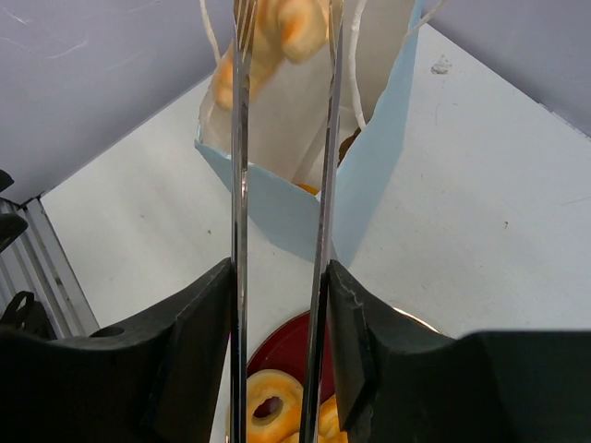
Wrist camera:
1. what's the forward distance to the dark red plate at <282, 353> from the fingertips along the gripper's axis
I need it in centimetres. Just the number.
8.4
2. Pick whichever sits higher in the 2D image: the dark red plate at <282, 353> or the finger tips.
the finger tips
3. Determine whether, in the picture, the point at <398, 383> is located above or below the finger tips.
below
